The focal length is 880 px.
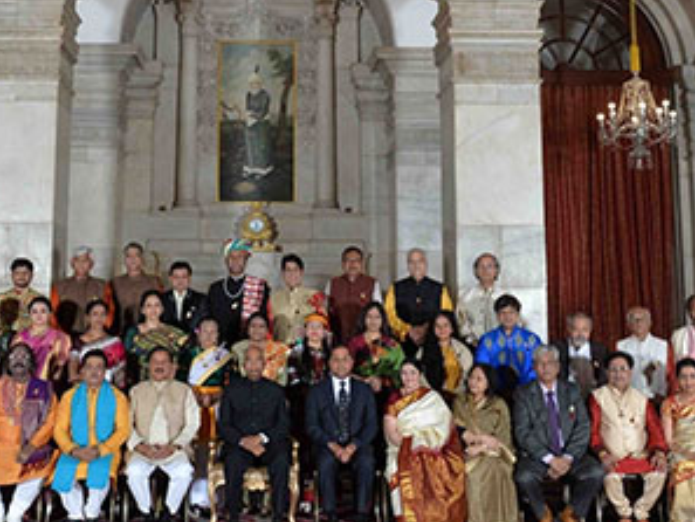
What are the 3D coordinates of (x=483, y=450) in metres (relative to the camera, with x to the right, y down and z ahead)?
(0.80, 1.13, 5.31)

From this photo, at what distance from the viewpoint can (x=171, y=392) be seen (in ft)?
17.9

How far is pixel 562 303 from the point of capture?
33.7ft

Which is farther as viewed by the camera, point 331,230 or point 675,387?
point 331,230

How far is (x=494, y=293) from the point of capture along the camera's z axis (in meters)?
6.27

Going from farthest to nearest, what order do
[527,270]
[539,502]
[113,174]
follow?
[113,174] → [527,270] → [539,502]

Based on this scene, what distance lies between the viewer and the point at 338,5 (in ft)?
36.1

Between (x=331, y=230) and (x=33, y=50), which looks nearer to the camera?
(x=33, y=50)

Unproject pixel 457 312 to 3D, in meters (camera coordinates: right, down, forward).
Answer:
(0.76, 0.36, 6.26)

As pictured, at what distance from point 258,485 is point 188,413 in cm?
66

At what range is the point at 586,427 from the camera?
5462mm

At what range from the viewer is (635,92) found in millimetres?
8251

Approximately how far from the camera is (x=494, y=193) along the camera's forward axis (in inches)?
252

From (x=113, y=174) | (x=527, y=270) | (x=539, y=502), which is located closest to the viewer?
(x=539, y=502)

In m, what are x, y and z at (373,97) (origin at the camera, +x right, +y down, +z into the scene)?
(0.30, -2.01, 10.83)

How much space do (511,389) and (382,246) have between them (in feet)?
16.2

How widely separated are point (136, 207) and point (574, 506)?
6.83 meters

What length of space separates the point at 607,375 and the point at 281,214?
5310mm

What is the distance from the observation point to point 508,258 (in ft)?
20.9

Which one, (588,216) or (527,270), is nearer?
(527,270)

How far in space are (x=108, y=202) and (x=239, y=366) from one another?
487 cm

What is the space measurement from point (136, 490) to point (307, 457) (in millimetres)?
1167

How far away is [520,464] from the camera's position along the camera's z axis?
5.36m
